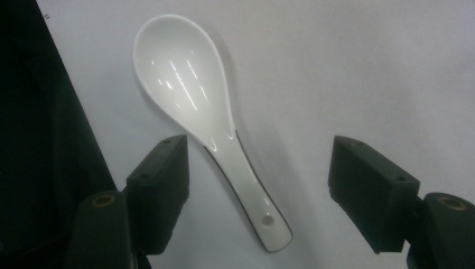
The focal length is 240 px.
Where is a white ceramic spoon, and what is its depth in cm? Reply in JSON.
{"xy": [177, 59], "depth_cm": 12.4}
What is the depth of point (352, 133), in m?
0.140
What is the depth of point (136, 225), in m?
0.066
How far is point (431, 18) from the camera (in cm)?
14.6
